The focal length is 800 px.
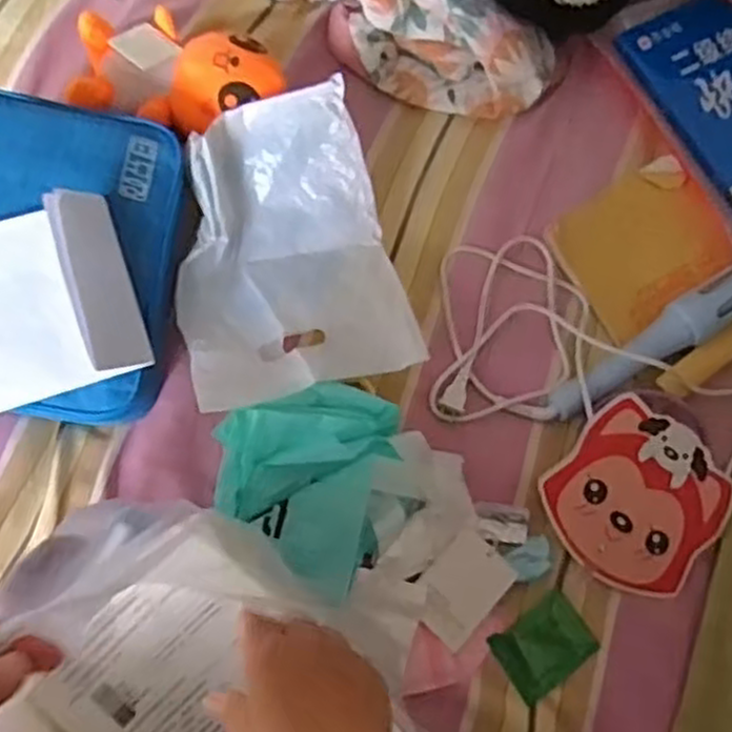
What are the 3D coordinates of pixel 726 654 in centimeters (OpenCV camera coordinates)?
(31.7, 25.4, 70.2)

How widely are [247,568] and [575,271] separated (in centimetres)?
46.2

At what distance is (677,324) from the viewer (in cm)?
77.3

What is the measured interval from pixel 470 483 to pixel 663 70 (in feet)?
1.70

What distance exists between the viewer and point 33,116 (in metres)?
0.64

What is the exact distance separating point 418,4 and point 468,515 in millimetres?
505

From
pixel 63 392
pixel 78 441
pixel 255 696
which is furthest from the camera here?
pixel 78 441

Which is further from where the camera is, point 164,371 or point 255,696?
point 164,371

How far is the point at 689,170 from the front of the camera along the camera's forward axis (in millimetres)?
846

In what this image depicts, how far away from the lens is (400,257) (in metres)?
0.79

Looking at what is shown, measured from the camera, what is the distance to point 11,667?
32.5 cm

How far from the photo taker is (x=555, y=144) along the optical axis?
0.84 metres

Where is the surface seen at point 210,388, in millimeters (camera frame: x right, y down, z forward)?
(-132, 19, 685)

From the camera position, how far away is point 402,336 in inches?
28.83

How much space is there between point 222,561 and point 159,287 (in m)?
0.28

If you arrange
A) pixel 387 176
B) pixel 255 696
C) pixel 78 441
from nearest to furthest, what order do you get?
1. pixel 255 696
2. pixel 78 441
3. pixel 387 176

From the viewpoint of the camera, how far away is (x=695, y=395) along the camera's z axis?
0.76 metres

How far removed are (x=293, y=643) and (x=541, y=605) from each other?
363 millimetres

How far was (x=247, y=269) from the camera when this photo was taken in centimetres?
74.2

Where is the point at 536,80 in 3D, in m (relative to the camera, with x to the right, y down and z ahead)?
(0.174, -0.291, 0.813)

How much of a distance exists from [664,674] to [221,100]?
651 millimetres

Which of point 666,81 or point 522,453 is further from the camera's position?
point 666,81

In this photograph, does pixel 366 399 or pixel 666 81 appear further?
pixel 666 81
